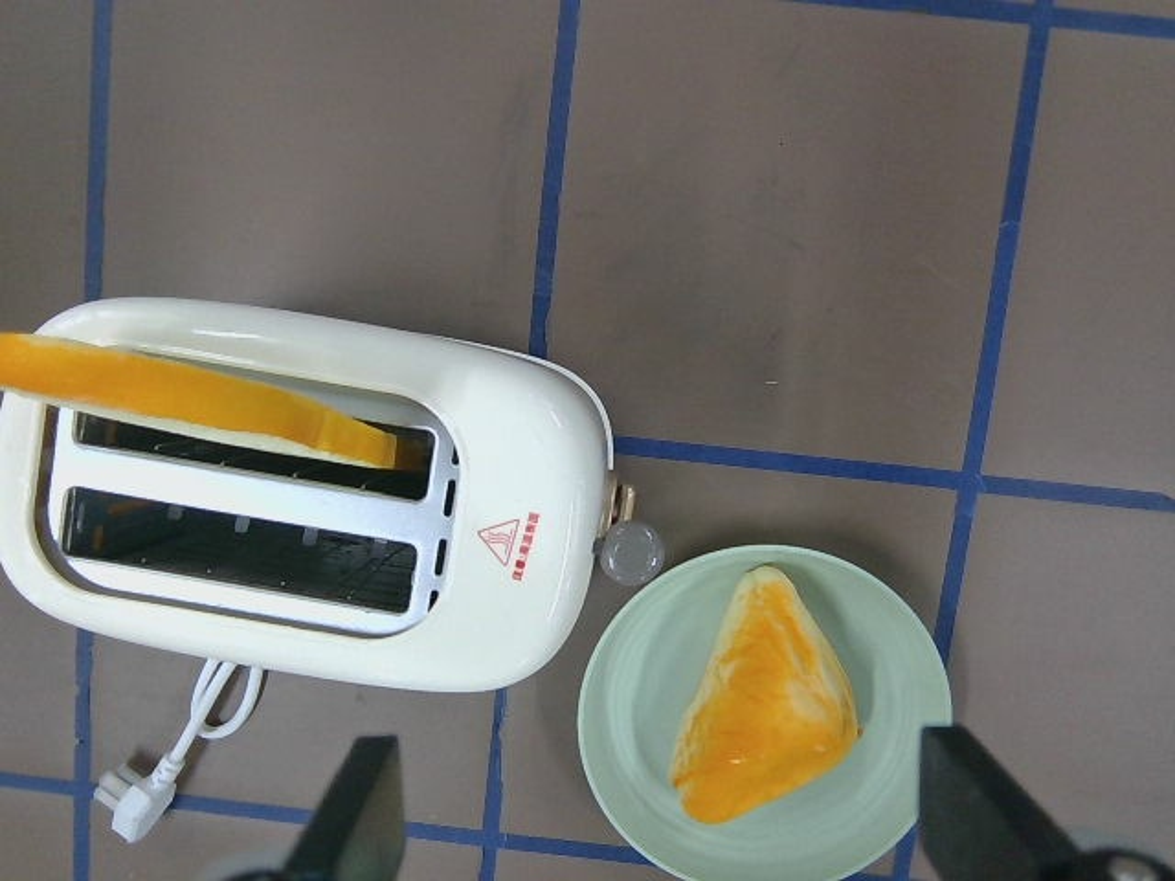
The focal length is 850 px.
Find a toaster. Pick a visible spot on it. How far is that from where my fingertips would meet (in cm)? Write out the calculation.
Where the fingertips would meet: at (656, 754), depth ≈ 16.0 cm
Toaster: at (434, 577), depth ≈ 30.7 cm
Ahead = object depth - fingertip depth = 30.7 - 16.0 = 14.7 cm
Right of the fingertips ≈ -7.0 cm
Down from the fingertips ≈ -0.9 cm
Total distance = sqrt(ahead^2 + right^2 + down^2) = sqrt(14.7^2 + (-7.0)^2 + (-0.9)^2) = 16.3 cm
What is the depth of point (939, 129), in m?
0.435
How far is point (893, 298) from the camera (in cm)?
44.7
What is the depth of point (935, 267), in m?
0.444
